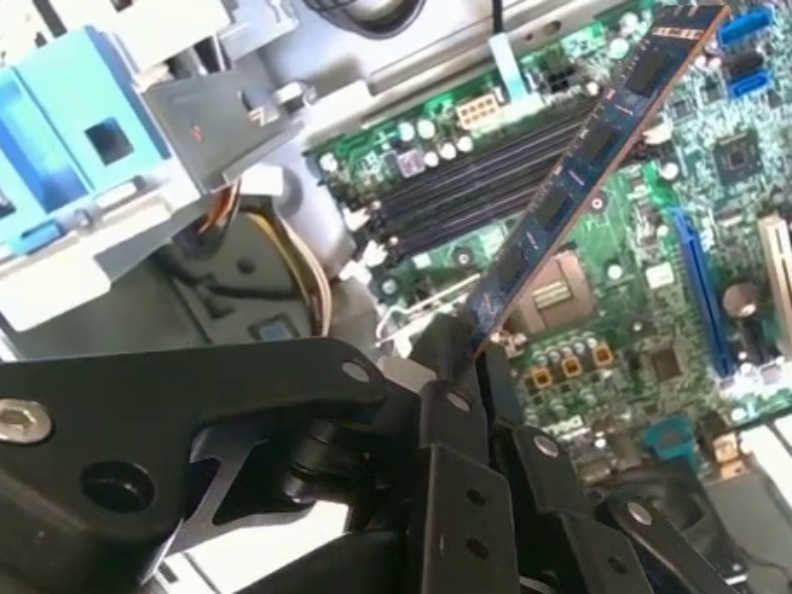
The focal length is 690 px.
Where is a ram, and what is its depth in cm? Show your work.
Position in the image: (586, 161)
Edges: (469, 322), (699, 5)
Apparent size = sqrt((699 - 469)^2 + (322 - 5)^2) = 392 px
Real size ≈ 8.3 cm
Distance = focal length * real size / apparent size = 690 * 8.3 / 392 = 14.6 cm
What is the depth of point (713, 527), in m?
0.32
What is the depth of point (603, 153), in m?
0.15
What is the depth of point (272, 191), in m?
0.33
